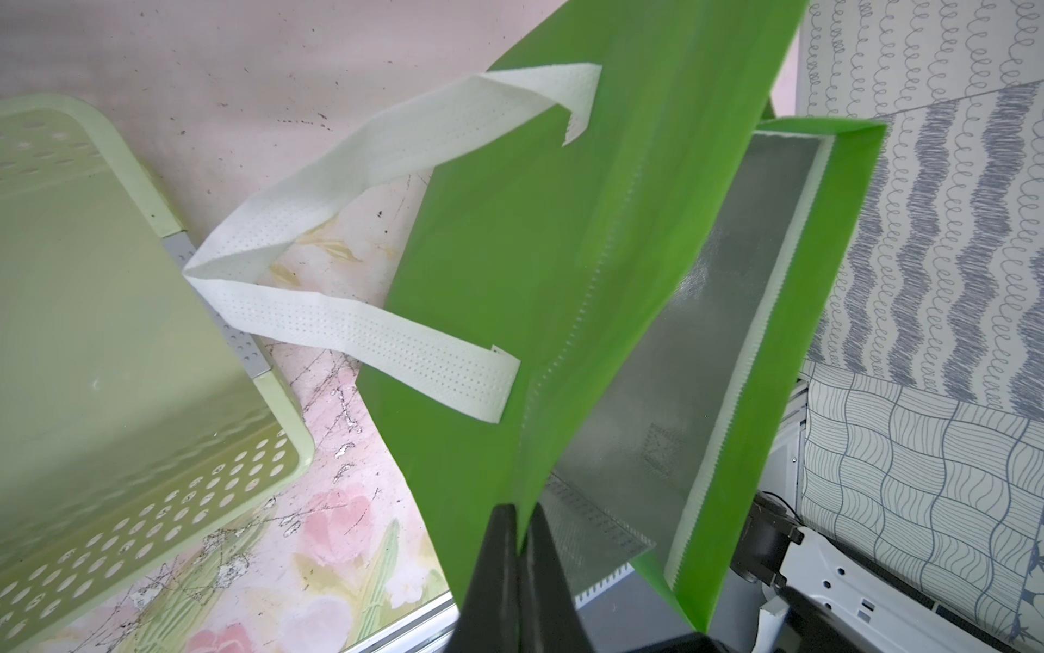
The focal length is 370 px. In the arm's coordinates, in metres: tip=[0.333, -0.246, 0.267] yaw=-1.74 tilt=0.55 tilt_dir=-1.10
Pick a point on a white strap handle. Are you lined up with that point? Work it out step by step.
White strap handle: at (349, 333)
Spot straight below the gripper: (485, 481)
Error right in the image: about -0.034 m
Error up in the image: about 0.039 m
Image right, in the arm's axes = (cos(yaw), sin(yaw)) = (cos(-1.74), sin(-1.74)) = (-0.168, -0.986)
Image up, in the arm's axes = (-sin(yaw), cos(yaw)) = (0.986, -0.168)
Move = error right * image right + error up * image up = -0.034 * (-0.168, -0.986) + 0.039 * (0.986, -0.168) = (0.044, 0.027) m
Goal = tip + move = (0.333, -0.246) + (0.044, 0.027) = (0.377, -0.219) m
Length of the move = sqrt(0.044^2 + 0.027^2) = 0.052 m
Lined up (within 0.02 m)? 0.052 >= 0.02, so no
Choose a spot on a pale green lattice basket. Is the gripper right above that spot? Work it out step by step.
Pale green lattice basket: at (85, 338)
Spot straight below the gripper: (485, 481)
Error right in the image: about -0.184 m
Error up in the image: about 0.018 m
Image right, in the arm's axes = (cos(yaw), sin(yaw)) = (cos(-1.74), sin(-1.74)) = (-0.168, -0.986)
Image up, in the arm's axes = (-sin(yaw), cos(yaw)) = (0.986, -0.168)
Move = error right * image right + error up * image up = -0.184 * (-0.168, -0.986) + 0.018 * (0.986, -0.168) = (0.049, 0.178) m
Goal = tip + move = (0.333, -0.246) + (0.049, 0.178) = (0.382, -0.068) m
Length of the move = sqrt(0.049^2 + 0.178^2) = 0.185 m
Lined up (within 0.02 m)? 0.185 >= 0.02, so no
